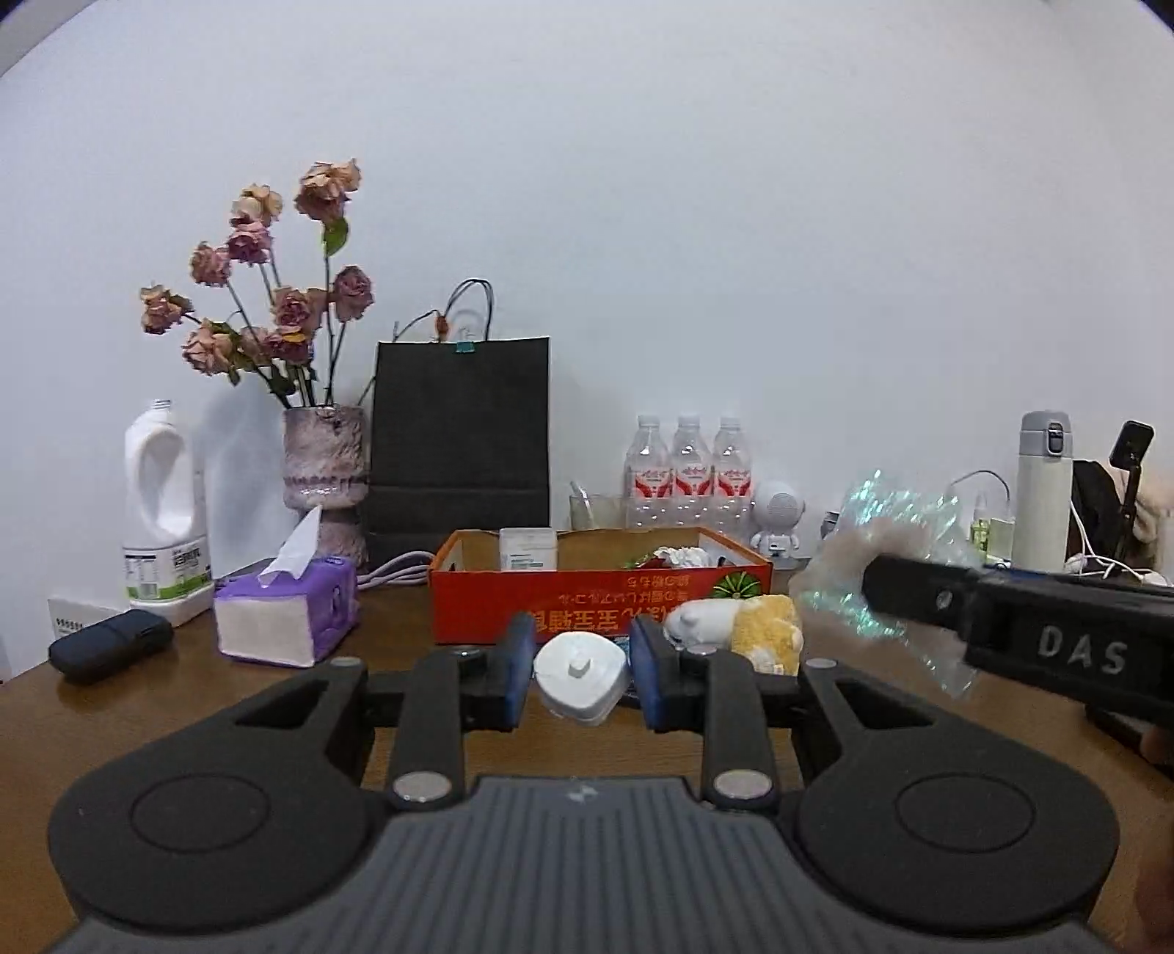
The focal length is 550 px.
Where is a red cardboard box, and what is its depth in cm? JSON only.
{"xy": [593, 594], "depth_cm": 48.3}
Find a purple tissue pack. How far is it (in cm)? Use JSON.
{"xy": [291, 621], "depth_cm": 39.1}
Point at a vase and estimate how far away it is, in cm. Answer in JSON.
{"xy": [323, 439], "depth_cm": 69.3}
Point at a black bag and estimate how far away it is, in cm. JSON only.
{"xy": [458, 415], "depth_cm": 70.9}
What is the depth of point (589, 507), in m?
0.812
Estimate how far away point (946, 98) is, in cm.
76.8
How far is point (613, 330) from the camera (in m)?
0.807
